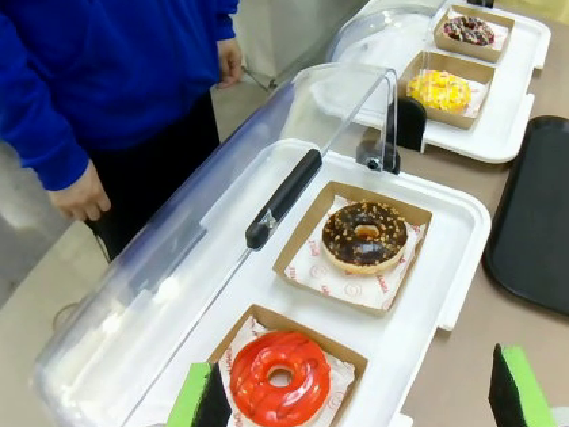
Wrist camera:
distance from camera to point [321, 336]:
45 cm
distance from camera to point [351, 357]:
44 cm
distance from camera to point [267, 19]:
176 cm
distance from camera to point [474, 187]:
60 cm
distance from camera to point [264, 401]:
40 cm
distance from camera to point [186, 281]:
32 cm
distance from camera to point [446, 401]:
42 cm
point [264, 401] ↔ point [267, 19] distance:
162 cm
